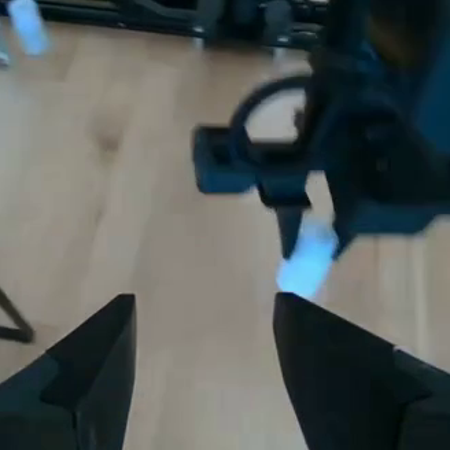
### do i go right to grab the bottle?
Yes

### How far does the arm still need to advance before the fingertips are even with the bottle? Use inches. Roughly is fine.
7 inches

